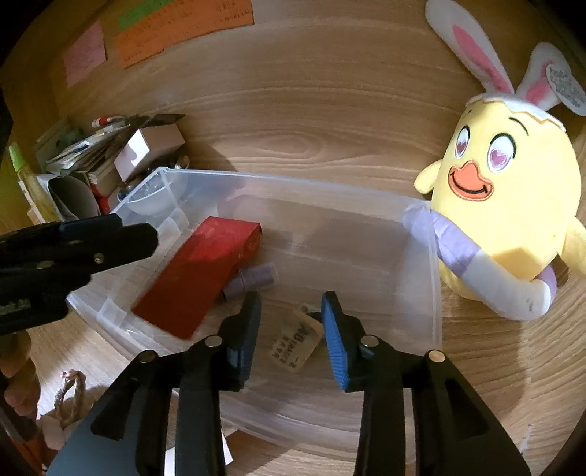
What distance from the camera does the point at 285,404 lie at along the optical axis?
0.127 m

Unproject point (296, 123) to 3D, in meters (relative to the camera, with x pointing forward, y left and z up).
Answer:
(0.225, -0.009, 0.131)

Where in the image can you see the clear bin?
(433,264)

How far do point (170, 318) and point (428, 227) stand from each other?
18.5 cm

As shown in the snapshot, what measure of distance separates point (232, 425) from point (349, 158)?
0.279 m

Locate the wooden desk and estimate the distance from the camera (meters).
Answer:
[329, 121], 0.215 meters

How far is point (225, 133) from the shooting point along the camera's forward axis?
0.819ft

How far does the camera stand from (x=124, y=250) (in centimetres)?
9.2

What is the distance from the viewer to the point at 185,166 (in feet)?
0.831

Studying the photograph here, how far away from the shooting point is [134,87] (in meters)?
0.205

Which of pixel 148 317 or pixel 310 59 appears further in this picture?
pixel 310 59

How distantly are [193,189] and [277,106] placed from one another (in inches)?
4.98

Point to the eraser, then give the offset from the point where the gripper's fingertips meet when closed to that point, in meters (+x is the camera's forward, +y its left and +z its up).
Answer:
(293, 344), offset (0.004, -0.002, -0.028)

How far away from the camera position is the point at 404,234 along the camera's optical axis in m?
0.170

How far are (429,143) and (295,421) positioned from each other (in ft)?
0.937

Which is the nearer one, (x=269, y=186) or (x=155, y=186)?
(x=269, y=186)

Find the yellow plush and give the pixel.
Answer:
[509,204]

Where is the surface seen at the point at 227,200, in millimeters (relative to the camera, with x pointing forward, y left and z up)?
(205, 57, 40)

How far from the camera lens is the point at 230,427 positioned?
0.377 ft

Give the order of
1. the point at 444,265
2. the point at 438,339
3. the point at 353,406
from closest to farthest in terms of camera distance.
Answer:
the point at 438,339, the point at 353,406, the point at 444,265

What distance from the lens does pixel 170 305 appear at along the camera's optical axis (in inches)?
5.49
